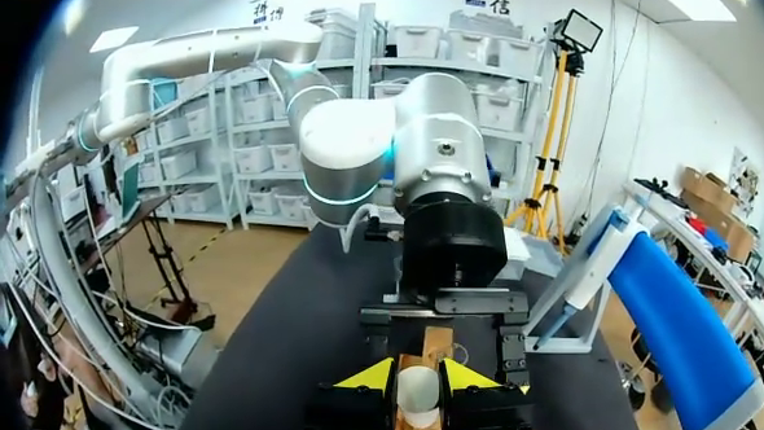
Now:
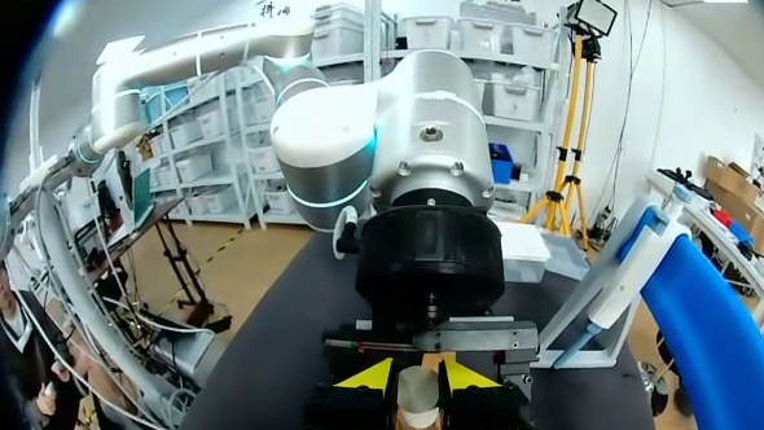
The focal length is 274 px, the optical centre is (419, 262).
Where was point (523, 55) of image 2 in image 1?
[508, 67]
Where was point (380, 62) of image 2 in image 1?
[369, 69]
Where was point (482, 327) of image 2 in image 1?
[485, 295]
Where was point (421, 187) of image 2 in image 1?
[438, 190]
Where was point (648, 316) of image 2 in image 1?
[621, 314]
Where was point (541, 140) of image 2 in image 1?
[521, 150]
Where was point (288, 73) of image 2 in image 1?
[296, 78]
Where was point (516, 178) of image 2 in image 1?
[495, 185]
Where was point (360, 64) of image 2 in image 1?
[350, 69]
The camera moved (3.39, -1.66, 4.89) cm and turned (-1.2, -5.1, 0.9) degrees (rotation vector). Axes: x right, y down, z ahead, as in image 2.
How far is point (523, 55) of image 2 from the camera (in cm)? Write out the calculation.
Match in image 1: (508, 67)
Lens distortion: too large to triangulate
Estimated depth ≈ 119.8 cm
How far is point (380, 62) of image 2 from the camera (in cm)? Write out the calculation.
Match in image 1: (369, 69)
Lens distortion: too large to triangulate
Estimated depth ≈ 137.1 cm
